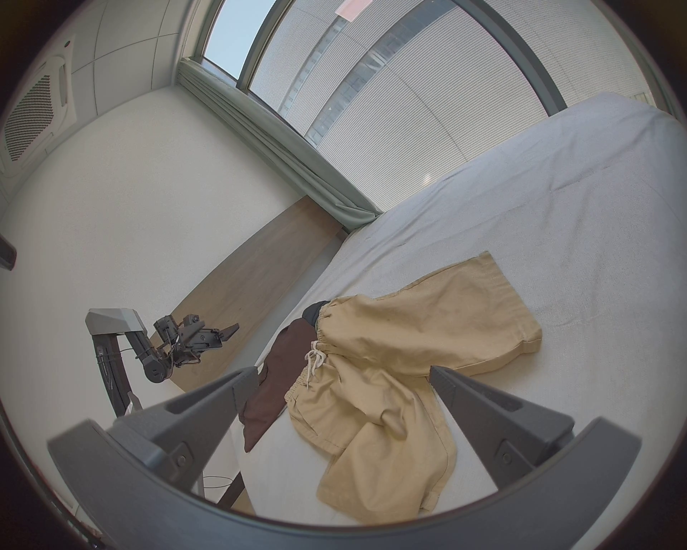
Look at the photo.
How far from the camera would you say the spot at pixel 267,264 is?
It's roughly 106.7 cm from the lens.
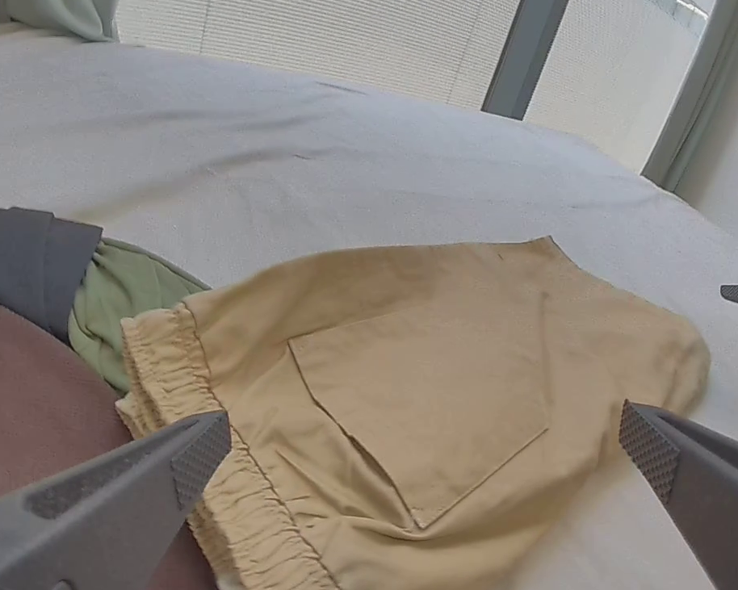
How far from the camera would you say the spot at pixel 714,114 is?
It's roughly 141.9 cm from the lens.
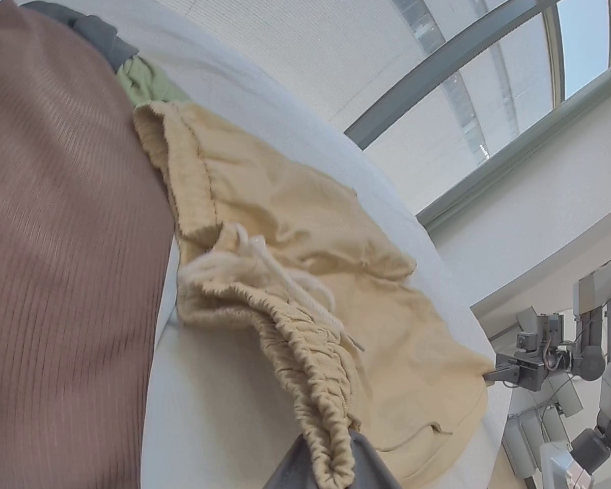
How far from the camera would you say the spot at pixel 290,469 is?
It's roughly 5.5 cm from the lens.
